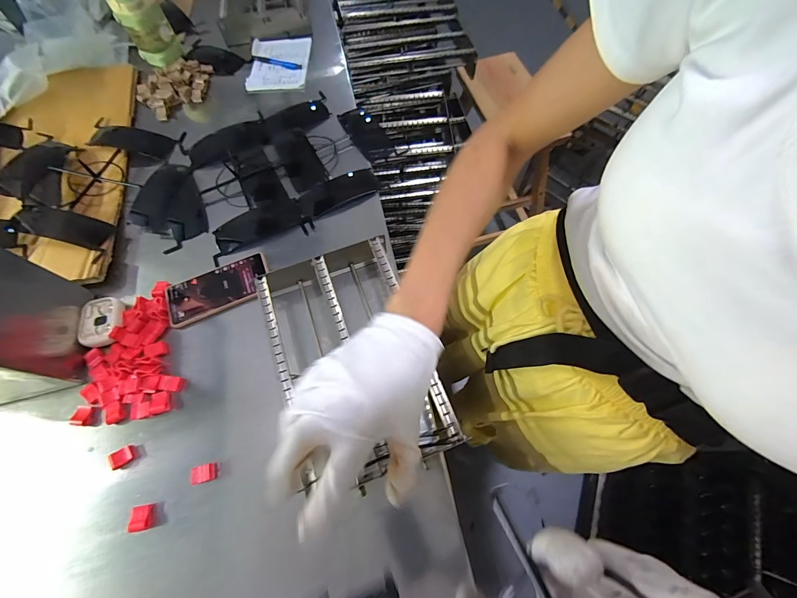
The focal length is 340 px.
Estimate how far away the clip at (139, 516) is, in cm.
42.6
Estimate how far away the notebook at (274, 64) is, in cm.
78.8
